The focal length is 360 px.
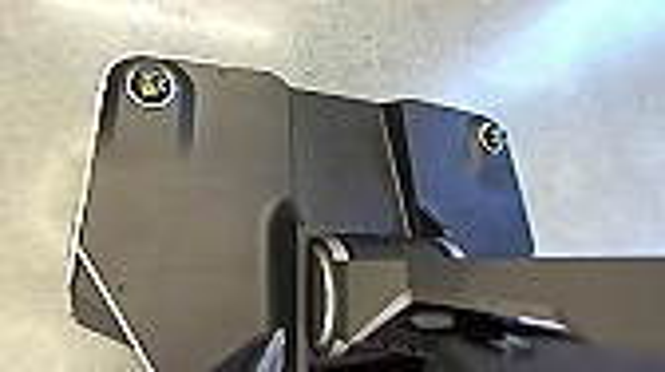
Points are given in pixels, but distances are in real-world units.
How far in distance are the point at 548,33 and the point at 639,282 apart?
1.35 meters

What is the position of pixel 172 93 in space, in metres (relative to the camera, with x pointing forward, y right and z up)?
(0.434, -0.193, 0.112)

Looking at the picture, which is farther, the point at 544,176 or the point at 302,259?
the point at 544,176

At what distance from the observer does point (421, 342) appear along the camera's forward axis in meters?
0.30

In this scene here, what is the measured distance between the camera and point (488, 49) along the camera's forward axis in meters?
1.12

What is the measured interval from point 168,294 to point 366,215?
28.1cm

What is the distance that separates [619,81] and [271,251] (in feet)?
5.18

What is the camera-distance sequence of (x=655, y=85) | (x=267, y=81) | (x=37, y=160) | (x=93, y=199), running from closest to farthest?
(x=93, y=199), (x=267, y=81), (x=37, y=160), (x=655, y=85)

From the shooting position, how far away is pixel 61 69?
2.199 feet

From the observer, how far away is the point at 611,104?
1.33 metres

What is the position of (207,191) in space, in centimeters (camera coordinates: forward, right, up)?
(42.5, -14.7, -0.7)

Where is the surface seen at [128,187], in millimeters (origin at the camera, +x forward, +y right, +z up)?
(399, -226, -2)

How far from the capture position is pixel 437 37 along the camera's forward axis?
1.05m

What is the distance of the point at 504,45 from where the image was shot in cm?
114.6

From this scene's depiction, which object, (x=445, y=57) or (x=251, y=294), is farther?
(x=445, y=57)

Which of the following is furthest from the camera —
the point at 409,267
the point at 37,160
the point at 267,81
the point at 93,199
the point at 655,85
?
the point at 655,85

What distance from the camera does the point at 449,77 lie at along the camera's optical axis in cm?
103.8

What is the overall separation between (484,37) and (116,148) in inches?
43.18

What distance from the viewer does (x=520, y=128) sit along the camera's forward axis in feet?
3.68

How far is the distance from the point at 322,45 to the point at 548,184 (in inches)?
32.04

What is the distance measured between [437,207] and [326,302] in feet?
0.88

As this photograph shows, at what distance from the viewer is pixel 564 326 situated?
0.623ft

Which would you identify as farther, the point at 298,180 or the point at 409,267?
the point at 298,180
